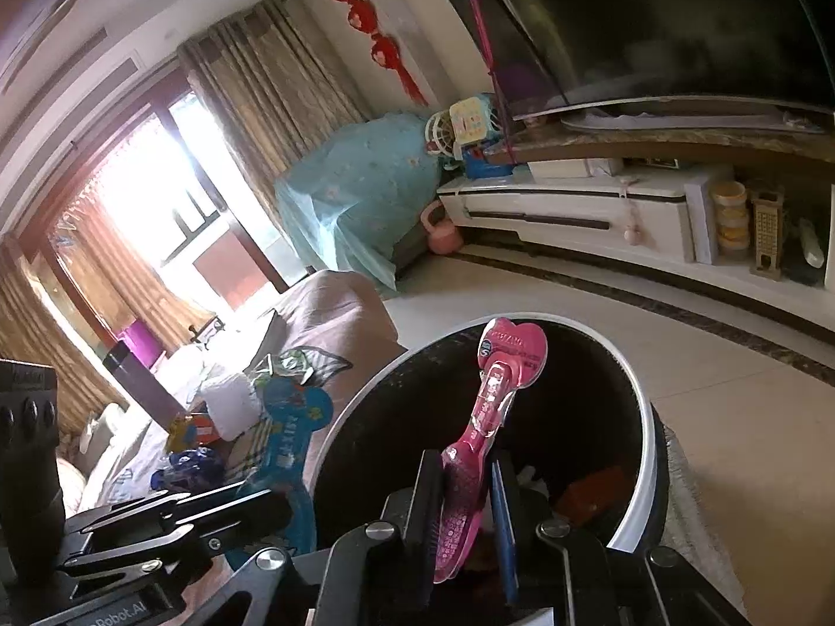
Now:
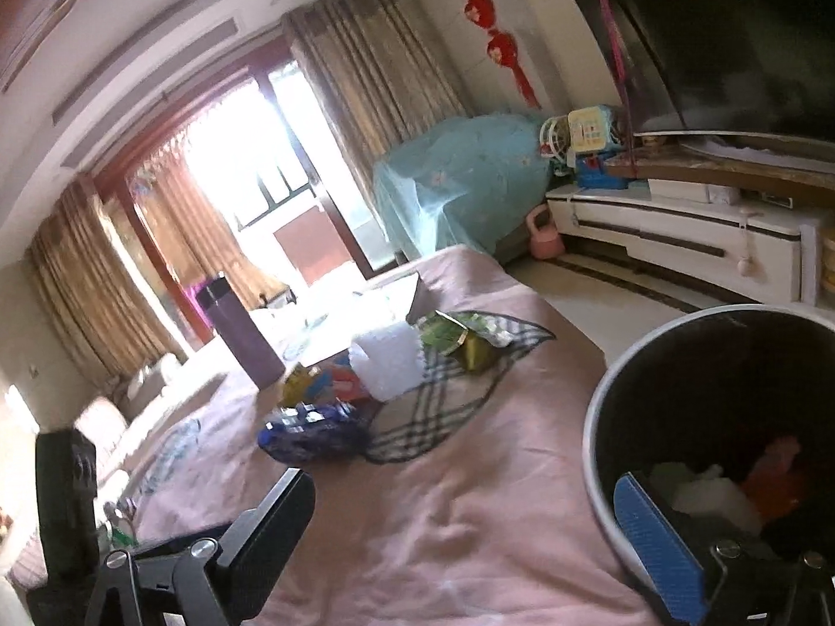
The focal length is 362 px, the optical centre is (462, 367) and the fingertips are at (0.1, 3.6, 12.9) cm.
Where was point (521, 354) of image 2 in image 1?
[318, 388]
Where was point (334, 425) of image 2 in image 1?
[195, 465]
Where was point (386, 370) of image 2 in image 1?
[226, 415]
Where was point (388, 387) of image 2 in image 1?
[228, 429]
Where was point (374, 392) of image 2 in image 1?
[221, 434]
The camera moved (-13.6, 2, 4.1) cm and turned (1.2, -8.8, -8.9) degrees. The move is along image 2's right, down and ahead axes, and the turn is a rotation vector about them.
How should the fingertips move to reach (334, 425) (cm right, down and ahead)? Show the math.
Match in image 1: (195, 465)
Lens distortion: too large to triangulate
Depth by eye ~ 28.7 cm
Right of the camera ~ -10.7 cm
Down from the camera ~ 4.8 cm
From the fingertips = (right, down, depth) - fingertips = (-10.7, 4.8, 28.7) - (0.1, 3.6, 12.9) = (-10.8, 1.2, 15.8) cm
Would the fingertips close on that exact spot? no
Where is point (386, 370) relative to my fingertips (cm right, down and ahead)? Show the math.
Match in image 1: (226, 415)
Lens distortion: too large to triangulate
Depth by eye ~ 31.3 cm
Right of the camera = (x - centre x) * depth / focal length = (386 - 462) * 31.3 / 362 = -6.6 cm
Down from the camera = (y - centre y) * depth / focal length = (370 - 367) * 31.3 / 362 = 0.3 cm
From the fingertips = (right, down, depth) - fingertips = (-6.6, 0.3, 31.3) - (0.1, 3.6, 12.9) = (-6.7, -3.3, 18.4) cm
Would the fingertips close on that exact spot? no
